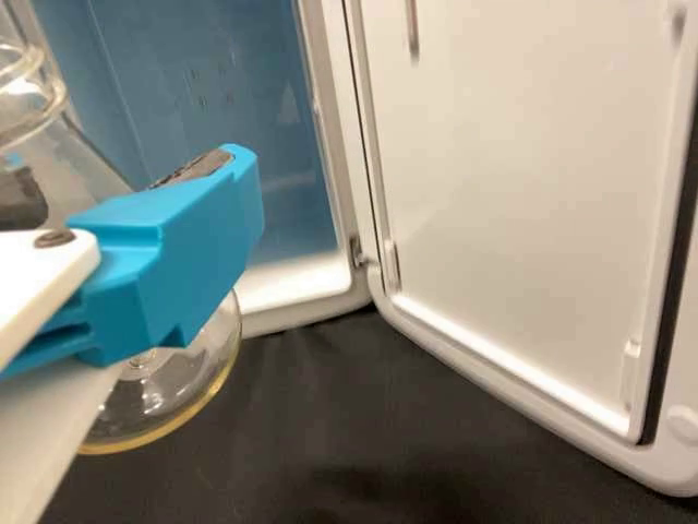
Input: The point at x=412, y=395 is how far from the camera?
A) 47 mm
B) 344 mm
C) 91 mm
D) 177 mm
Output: B) 344 mm
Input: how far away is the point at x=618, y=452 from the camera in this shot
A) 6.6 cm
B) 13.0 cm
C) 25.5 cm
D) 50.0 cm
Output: C) 25.5 cm
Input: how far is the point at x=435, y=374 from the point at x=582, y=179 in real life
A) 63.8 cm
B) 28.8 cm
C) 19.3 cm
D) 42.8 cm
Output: C) 19.3 cm
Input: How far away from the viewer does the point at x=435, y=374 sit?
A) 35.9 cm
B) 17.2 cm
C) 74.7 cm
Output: A) 35.9 cm
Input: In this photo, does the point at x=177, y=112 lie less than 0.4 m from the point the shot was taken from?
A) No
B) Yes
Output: A) No
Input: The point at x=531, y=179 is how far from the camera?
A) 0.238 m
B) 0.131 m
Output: A) 0.238 m
